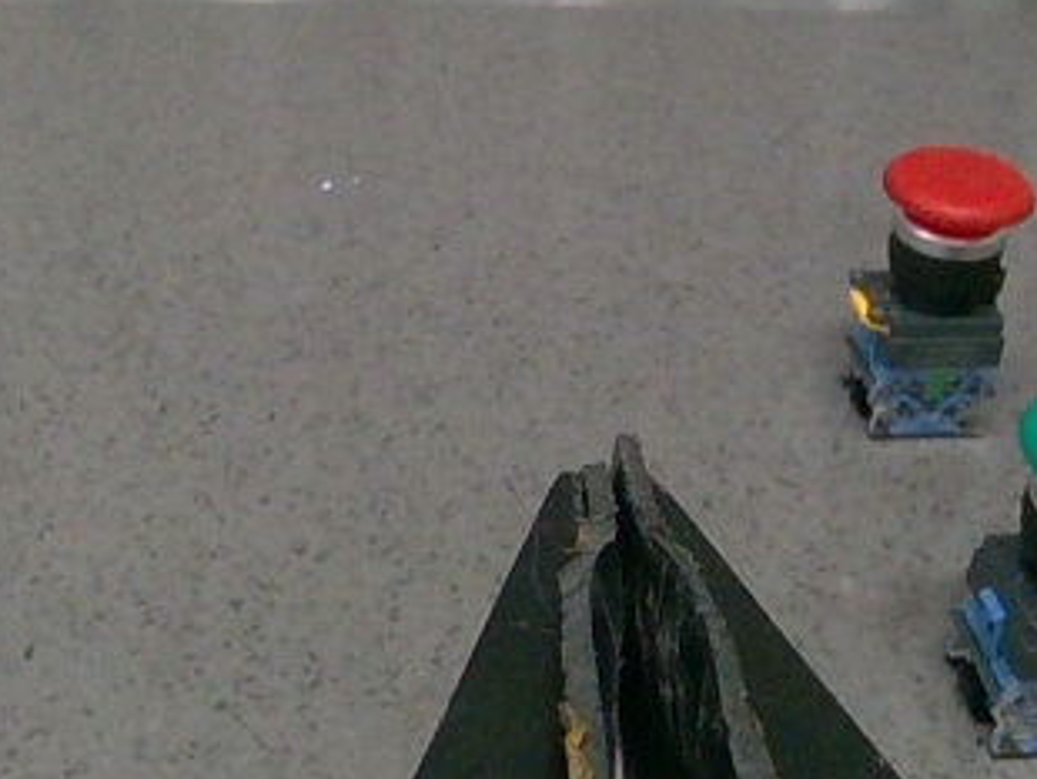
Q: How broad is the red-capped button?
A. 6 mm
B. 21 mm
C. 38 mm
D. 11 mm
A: C
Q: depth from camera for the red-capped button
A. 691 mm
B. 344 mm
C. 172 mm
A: B
